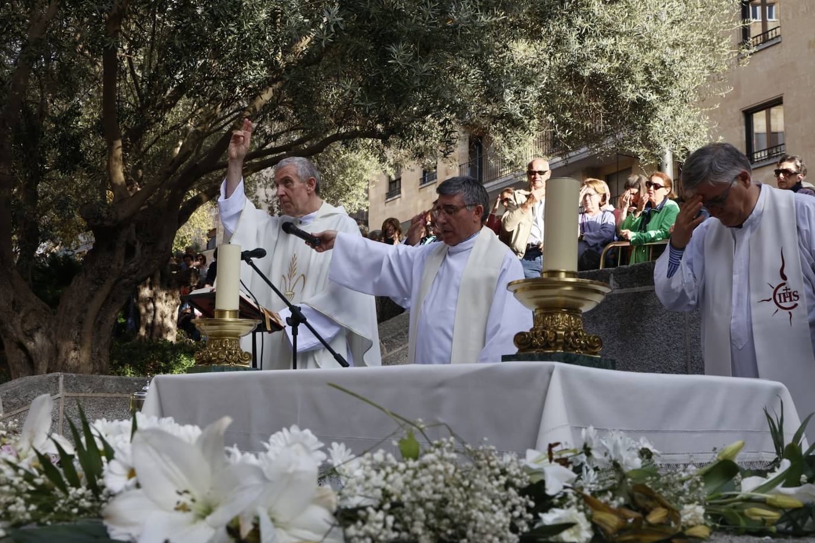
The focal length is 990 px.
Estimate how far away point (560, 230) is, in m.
2.836
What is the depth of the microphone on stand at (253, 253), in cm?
448.8
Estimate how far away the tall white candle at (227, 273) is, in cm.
404.3
